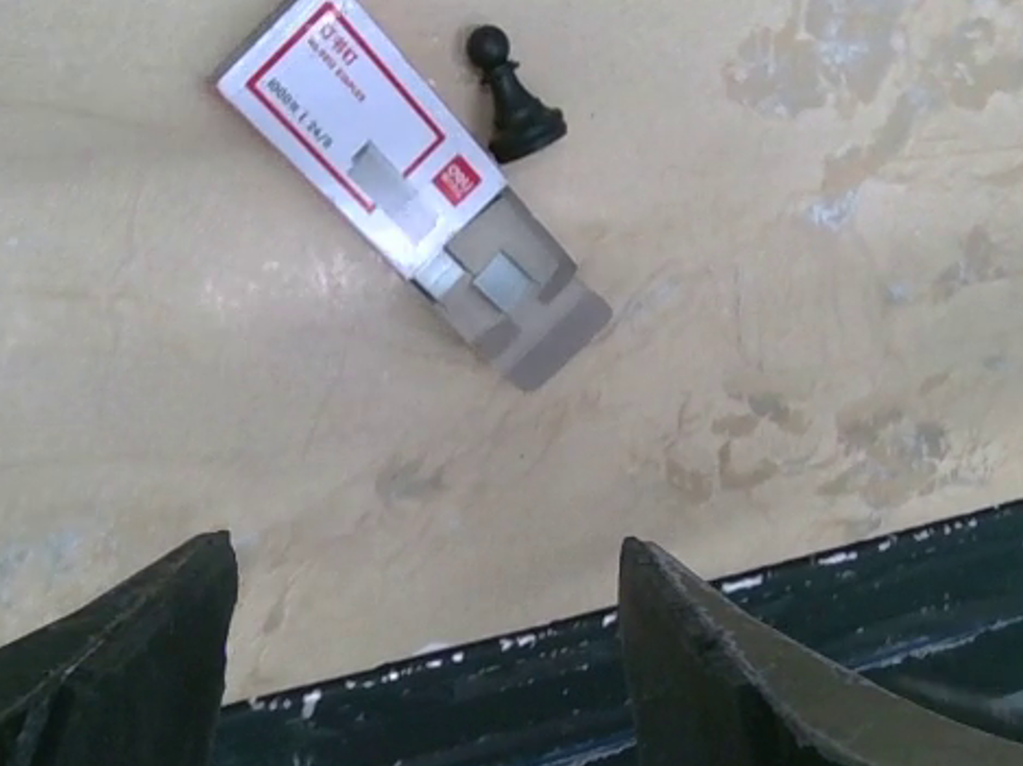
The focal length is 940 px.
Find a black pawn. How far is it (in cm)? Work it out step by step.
Pixel: (528, 125)
Opposite edges: (476, 30), (535, 150)
Apparent size = sqrt((535 - 476)^2 + (150 - 30)^2) = 134 px
Actual size ≈ 3.2 cm
Distance = focal length * actual size / apparent size = 940 * 3.2 / 134 = 22.4 cm
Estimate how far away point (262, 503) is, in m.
0.273
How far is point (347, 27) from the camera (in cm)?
21.1
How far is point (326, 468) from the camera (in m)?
0.276
